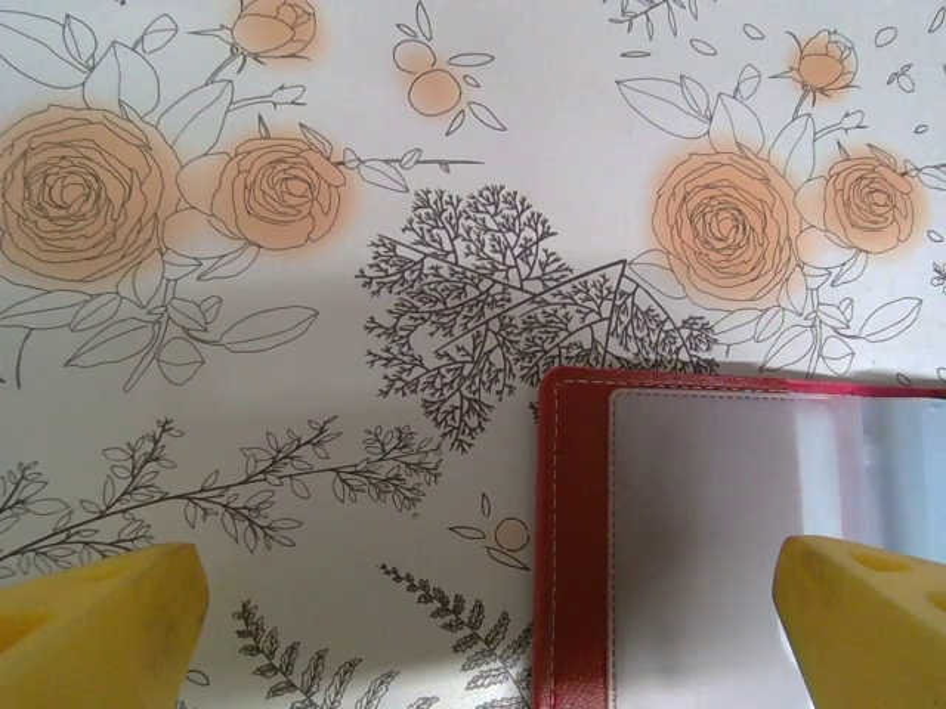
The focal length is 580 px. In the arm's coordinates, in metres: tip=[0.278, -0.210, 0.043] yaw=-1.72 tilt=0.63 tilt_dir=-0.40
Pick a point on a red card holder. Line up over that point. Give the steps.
Red card holder: at (572, 516)
Where the gripper would land: (463, 538)
Gap right in the image ≈ 0.024 m
Gap up in the image ≈ 0.005 m
Image right, in the arm's axes = (cos(yaw), sin(yaw)) = (cos(-1.72), sin(-1.72)) = (-0.149, -0.989)
Image up, in the arm's axes = (-sin(yaw), cos(yaw)) = (0.989, -0.149)
Move = gap right * image right + gap up * image up = 0.024 * (-0.149, -0.989) + 0.005 * (0.989, -0.149) = (0.001, -0.024) m
New position = tip + move = (0.278, -0.210) + (0.001, -0.024) = (0.279, -0.234) m
Length of the move = sqrt(0.001^2 + (-0.024)^2) = 0.024 m
Lined up before the move (within 0.02 m)? 0.024 >= 0.02, so no
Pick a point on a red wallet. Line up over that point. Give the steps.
Red wallet: at (809, 436)
Where the gripper would land: (463, 538)
Gap right in the image ≈ 0.081 m
Gap up in the image ≈ 0.020 m
Image right, in the arm's axes = (cos(yaw), sin(yaw)) = (cos(-1.72), sin(-1.72)) = (-0.149, -0.989)
Image up, in the arm's axes = (-sin(yaw), cos(yaw)) = (0.989, -0.149)
Move = gap right * image right + gap up * image up = 0.081 * (-0.149, -0.989) + 0.020 * (0.989, -0.149) = (0.008, -0.083) m
New position = tip + move = (0.278, -0.210) + (0.008, -0.083) = (0.286, -0.293) m
Length of the move = sqrt(0.008^2 + (-0.083)^2) = 0.083 m
Lined up before the move (within 0.02 m)? 0.083 >= 0.02, so no
